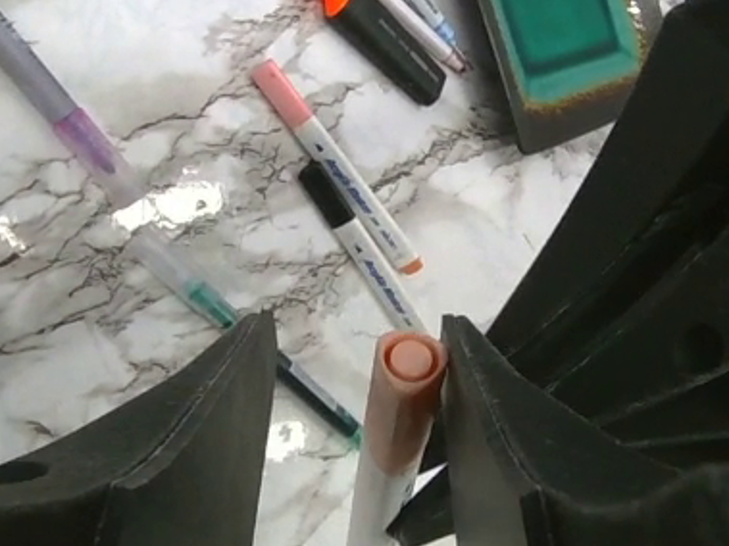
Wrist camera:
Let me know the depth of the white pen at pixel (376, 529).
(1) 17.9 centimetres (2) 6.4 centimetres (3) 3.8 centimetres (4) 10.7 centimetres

(1)

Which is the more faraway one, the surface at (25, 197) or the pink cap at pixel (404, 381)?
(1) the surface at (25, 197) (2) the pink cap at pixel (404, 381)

(1)

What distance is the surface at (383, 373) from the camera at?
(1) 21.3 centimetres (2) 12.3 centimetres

(2)

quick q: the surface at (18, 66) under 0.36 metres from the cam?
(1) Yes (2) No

(1)

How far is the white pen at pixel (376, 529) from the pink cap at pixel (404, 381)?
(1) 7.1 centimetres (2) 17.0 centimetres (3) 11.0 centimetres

(1)

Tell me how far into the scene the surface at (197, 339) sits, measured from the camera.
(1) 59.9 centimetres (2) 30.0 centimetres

(2)

